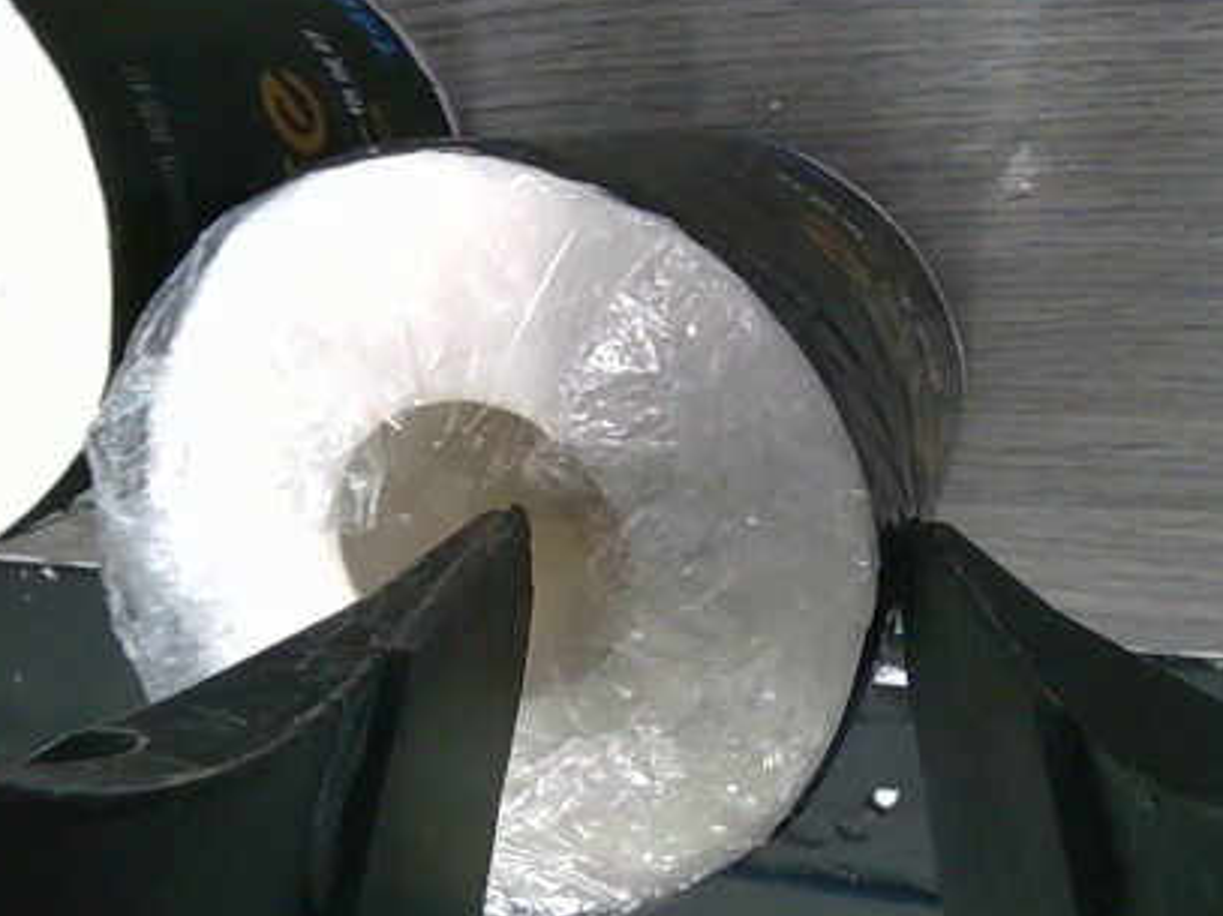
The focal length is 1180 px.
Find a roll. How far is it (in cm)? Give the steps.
Position in the image: (410, 343)
Endpoints: (213, 232), (848, 696)
Size in pixels = √((848 - 213)² + (696 - 232)²) = 786 px
Physical size ≈ 9.5 cm
Depth = focal length · physical size / size in pixels = 1180 · 9.5 / 786 = 14.3 cm
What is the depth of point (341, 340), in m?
0.14
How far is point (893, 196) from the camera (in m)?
0.22
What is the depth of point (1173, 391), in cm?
21.6
